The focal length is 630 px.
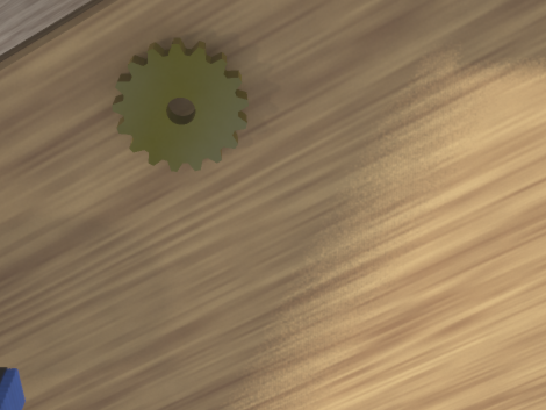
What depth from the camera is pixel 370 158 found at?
228 mm

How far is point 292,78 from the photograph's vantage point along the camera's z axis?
0.21m

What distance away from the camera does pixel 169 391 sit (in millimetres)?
277

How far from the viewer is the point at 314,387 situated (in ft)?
0.92

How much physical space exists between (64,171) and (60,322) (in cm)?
6.8

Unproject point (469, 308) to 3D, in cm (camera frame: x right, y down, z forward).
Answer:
(8.2, 4.3, 26.6)

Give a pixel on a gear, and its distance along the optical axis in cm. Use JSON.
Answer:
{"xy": [186, 83], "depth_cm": 20.2}

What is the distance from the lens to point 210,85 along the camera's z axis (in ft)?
0.66

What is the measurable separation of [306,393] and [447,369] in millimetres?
63

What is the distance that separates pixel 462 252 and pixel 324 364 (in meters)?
0.08

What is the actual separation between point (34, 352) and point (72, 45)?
131 millimetres

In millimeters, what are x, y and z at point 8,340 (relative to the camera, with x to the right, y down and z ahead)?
(-107, 55, 257)

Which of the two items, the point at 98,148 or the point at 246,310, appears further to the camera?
the point at 246,310

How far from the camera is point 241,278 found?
25.0 centimetres

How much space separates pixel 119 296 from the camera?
0.25 metres

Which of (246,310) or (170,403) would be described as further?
(170,403)

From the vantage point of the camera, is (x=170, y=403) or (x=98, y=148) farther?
(x=170, y=403)

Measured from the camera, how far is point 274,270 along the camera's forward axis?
249 mm
